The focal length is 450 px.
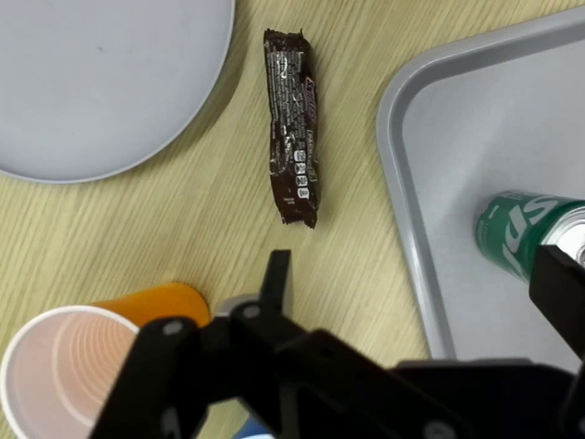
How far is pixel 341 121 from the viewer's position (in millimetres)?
329

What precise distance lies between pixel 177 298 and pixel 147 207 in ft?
0.250

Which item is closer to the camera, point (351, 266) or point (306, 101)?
point (306, 101)

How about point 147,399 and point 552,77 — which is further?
point 552,77

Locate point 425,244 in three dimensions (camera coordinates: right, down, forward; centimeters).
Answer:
(9.9, 1.8, 32.6)

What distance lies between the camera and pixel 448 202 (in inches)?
12.79

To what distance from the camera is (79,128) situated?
34.8 cm

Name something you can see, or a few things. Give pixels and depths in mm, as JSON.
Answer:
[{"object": "round grey plate", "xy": [75, 86], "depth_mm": 347}, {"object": "grey tray", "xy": [483, 122], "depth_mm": 317}, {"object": "dark wrapped candy bar", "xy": [294, 130], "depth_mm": 303}]

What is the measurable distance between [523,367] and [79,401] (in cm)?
26.5

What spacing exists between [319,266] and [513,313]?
5.95 inches

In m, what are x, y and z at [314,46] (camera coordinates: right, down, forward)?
(0.016, -0.126, 0.325)

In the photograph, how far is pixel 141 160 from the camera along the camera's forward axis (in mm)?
336

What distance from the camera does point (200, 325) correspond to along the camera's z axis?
0.323 meters

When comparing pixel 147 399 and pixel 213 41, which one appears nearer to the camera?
pixel 147 399

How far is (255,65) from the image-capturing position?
33.2cm

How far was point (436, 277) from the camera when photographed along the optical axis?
33.0cm

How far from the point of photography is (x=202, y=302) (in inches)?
13.52

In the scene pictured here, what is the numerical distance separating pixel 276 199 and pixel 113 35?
0.569 feet
